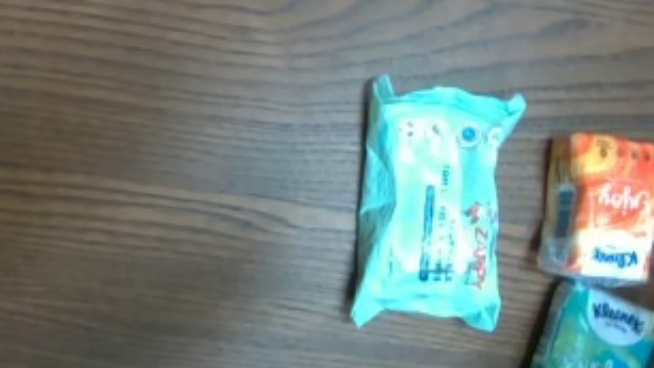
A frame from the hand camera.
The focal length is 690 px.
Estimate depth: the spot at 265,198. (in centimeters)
Approximately 36.8 centimeters.
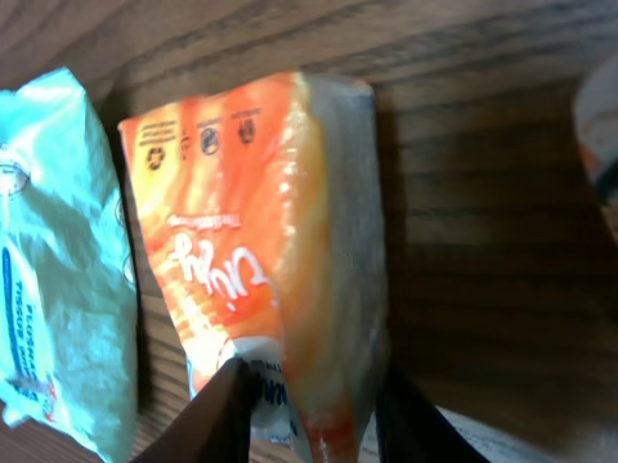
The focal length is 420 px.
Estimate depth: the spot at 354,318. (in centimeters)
Approximately 8.0 centimeters.
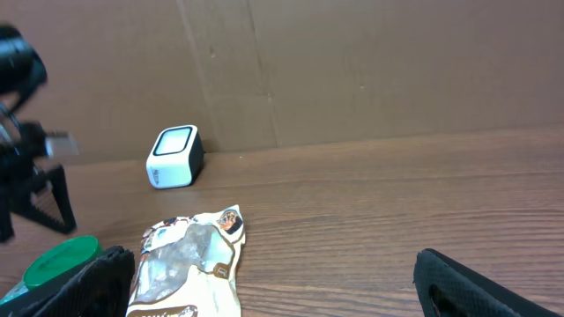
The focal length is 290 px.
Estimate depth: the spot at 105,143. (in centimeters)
Approximately 78.9 centimeters.
